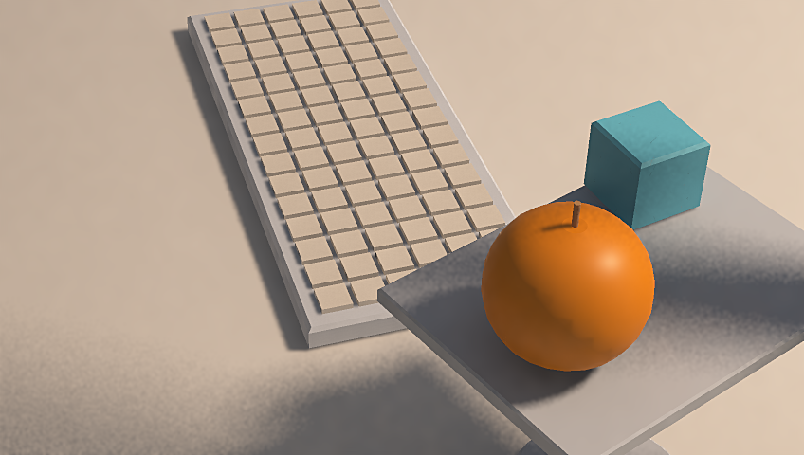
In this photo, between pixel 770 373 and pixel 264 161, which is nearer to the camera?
pixel 770 373

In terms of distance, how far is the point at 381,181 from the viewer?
82.6 centimetres

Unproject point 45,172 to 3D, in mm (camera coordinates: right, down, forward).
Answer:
(-202, -31, 854)

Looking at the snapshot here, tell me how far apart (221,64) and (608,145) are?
0.362 meters

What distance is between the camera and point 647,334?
57.6 cm

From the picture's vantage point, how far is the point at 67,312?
2.514 feet

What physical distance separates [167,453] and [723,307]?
267mm

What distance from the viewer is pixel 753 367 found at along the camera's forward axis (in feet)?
1.863

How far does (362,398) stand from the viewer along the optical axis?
2.377 feet

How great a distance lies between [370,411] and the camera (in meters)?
0.718

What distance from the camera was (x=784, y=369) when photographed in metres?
0.745

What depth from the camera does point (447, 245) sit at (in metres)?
0.787

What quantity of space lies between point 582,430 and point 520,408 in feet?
0.079

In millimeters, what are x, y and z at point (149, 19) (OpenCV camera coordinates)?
(-164, -135, 980)

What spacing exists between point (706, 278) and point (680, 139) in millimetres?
58

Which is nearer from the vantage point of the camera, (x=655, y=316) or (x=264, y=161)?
(x=655, y=316)

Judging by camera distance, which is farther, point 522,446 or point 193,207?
point 193,207
